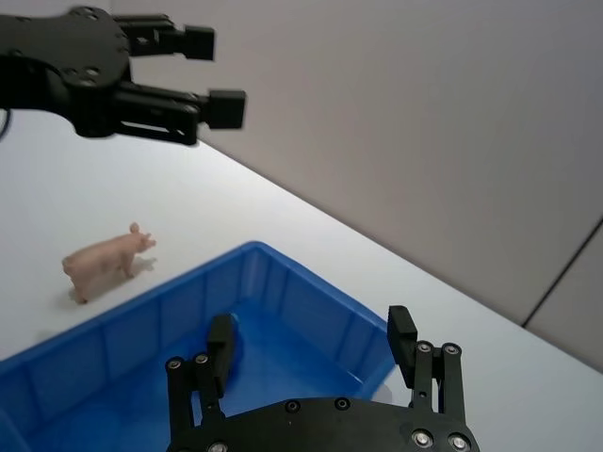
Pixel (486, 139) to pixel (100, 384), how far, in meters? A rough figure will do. ~0.46 meters
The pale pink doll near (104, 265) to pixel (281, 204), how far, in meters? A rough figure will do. ~0.30 meters
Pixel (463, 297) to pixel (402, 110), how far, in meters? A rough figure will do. ~0.26 meters
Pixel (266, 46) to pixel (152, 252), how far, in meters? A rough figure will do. ~0.37 meters
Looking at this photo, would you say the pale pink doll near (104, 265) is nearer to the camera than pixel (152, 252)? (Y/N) Y
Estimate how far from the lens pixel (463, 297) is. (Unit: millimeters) ~489 millimeters
